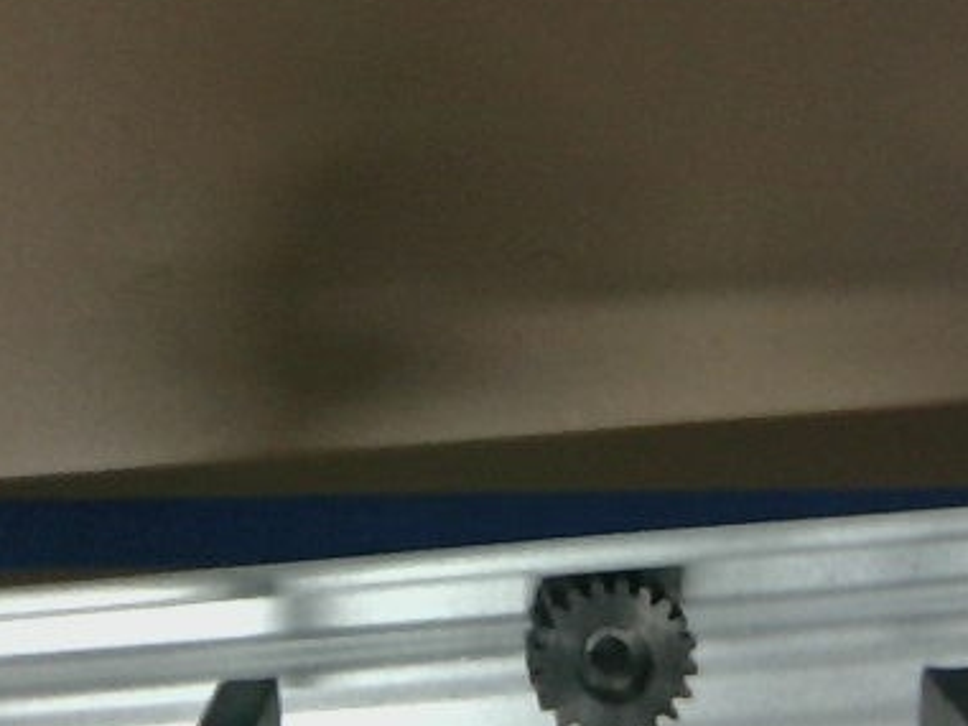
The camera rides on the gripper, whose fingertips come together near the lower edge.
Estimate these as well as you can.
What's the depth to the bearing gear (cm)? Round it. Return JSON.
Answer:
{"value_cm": 15}
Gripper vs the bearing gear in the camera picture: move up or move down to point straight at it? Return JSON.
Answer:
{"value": "up"}
